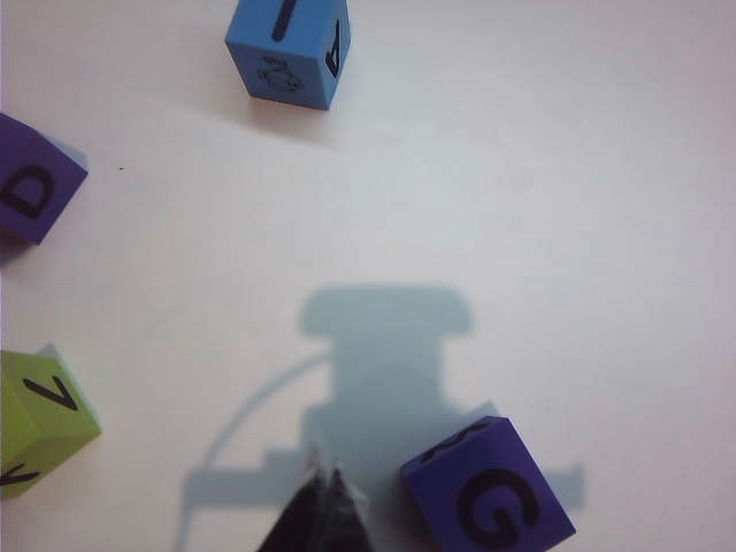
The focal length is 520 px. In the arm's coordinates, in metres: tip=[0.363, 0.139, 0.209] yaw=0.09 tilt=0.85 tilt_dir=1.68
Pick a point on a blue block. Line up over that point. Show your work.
Blue block: at (288, 45)
Where the gripper would land: (370, 452)
Gap right in the image ≈ -0.043 m
Gap up in the image ≈ 0.199 m
Image right, in the arm's axes = (cos(yaw), sin(yaw)) = (cos(0.09), sin(0.09)) = (0.996, 0.090)
Image up, in the arm's axes = (-sin(yaw), cos(yaw)) = (-0.090, 0.996)
Move = gap right · image right + gap up · image up = -0.043 · (0.996, 0.090) + 0.199 · (-0.090, 0.996) = (-0.061, 0.194) m
New position = tip + move = (0.363, 0.139) + (-0.061, 0.194) = (0.302, 0.333) m
Distance to move = √((-0.061)² + 0.194²) = 0.203 m
Already lined up (within 0.02 m)? 0.203 ≥ 0.02, so no
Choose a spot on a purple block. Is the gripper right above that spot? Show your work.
Purple block: at (39, 178)
Where the gripper would land: (370, 452)
Gap right in the image ≈ -0.177 m
Gap up in the image ≈ 0.135 m
Image right, in the arm's axes = (cos(yaw), sin(yaw)) = (cos(0.09), sin(0.09)) = (0.996, 0.090)
Image up, in the arm's axes = (-sin(yaw), cos(yaw)) = (-0.090, 0.996)
Move = gap right · image right + gap up · image up = -0.177 · (0.996, 0.090) + 0.135 · (-0.090, 0.996) = (-0.188, 0.119) m
New position = tip + move = (0.363, 0.139) + (-0.188, 0.119) = (0.175, 0.258) m
Distance to move = √((-0.188)² + 0.119²) = 0.222 m
Lined up (within 0.02 m)? 0.222 ≥ 0.02, so no
